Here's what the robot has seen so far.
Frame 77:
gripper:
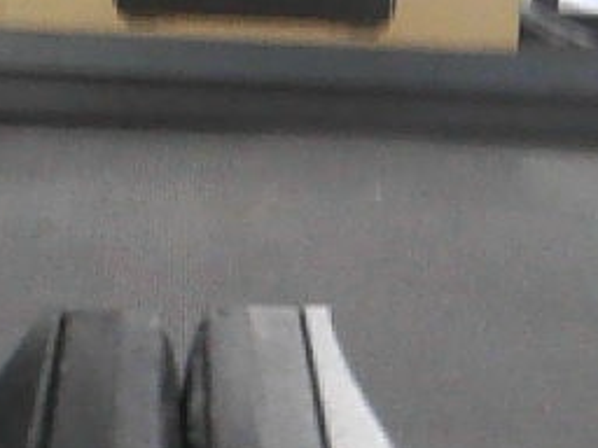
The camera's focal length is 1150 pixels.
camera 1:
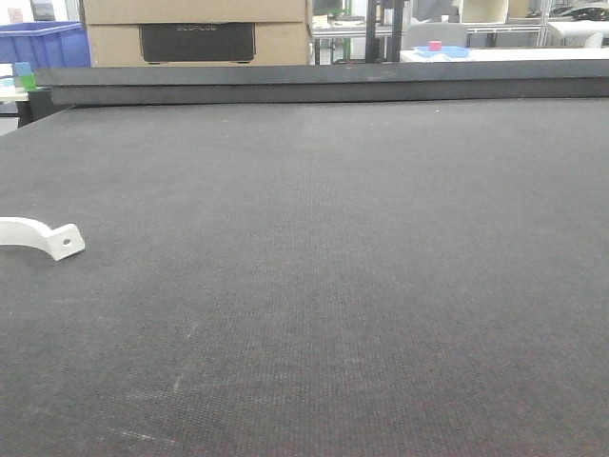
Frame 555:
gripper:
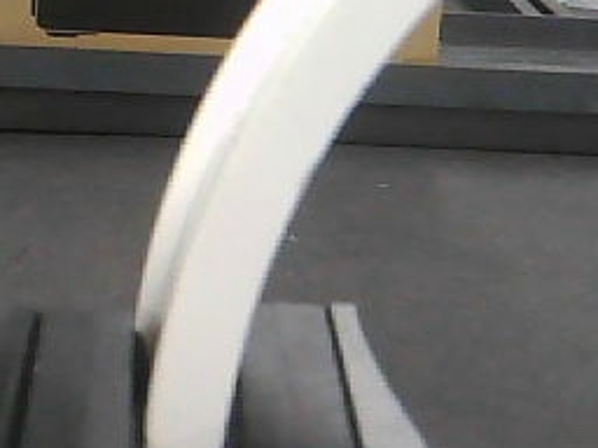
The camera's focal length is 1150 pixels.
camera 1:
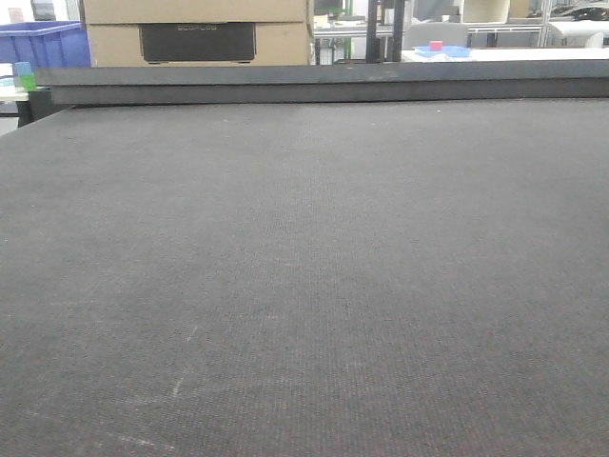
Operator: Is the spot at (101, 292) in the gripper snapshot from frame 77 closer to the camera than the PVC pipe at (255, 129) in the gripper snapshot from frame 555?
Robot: no
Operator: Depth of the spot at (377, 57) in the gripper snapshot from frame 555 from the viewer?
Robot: 95 millimeters
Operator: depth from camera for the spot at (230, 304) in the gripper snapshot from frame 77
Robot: 648 millimeters
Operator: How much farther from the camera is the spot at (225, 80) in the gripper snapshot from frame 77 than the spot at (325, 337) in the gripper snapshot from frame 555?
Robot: 872 millimeters
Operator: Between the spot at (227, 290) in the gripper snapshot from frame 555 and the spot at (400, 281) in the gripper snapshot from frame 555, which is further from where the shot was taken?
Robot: the spot at (400, 281) in the gripper snapshot from frame 555
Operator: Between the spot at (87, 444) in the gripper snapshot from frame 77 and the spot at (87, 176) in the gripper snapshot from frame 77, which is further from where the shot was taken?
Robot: the spot at (87, 176) in the gripper snapshot from frame 77
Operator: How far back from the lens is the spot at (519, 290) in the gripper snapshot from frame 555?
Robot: 844 millimeters
